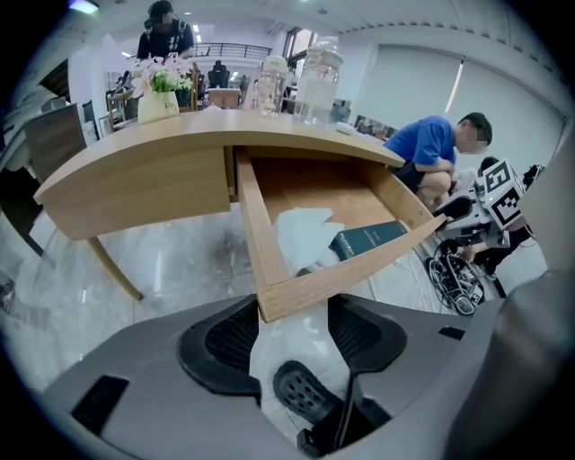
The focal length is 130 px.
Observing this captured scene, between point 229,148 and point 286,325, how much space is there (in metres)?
0.467

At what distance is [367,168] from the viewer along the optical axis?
1.064 ft

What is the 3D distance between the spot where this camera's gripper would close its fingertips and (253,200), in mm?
88

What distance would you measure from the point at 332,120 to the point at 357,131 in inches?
23.55

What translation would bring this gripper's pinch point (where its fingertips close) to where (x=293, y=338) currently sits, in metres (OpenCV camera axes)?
(-0.001, 0.284, 0.243)

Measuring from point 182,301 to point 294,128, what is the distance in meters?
0.562

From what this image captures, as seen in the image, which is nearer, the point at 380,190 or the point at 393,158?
the point at 393,158

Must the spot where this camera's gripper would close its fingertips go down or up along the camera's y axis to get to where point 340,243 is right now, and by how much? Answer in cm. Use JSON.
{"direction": "up", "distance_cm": 3.6}

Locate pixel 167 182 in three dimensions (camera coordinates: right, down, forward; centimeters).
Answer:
(-14.5, -5.4, 12.2)

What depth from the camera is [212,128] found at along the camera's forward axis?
0.365 feet

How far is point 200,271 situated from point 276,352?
373mm

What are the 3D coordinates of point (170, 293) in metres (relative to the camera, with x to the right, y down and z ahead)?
(-0.421, 0.225, 0.355)

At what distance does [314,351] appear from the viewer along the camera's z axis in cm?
33.2

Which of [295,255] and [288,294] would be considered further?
[295,255]

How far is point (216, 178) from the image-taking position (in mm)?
150

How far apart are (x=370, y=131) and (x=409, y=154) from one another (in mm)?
2436

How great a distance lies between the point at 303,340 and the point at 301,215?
40.6cm

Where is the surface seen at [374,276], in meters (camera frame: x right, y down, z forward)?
(0.381, 0.217, 0.549)

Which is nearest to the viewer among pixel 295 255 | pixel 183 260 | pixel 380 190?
pixel 295 255

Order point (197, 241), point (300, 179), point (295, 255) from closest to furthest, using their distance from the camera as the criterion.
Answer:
point (295, 255)
point (300, 179)
point (197, 241)

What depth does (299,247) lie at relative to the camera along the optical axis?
0.139 m

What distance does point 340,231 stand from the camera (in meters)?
0.173

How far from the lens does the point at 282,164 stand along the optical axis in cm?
28.2

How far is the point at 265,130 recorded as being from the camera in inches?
4.95

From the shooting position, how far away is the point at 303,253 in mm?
135

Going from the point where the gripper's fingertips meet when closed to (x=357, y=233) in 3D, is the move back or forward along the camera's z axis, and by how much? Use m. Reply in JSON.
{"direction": "forward", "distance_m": 0.068}
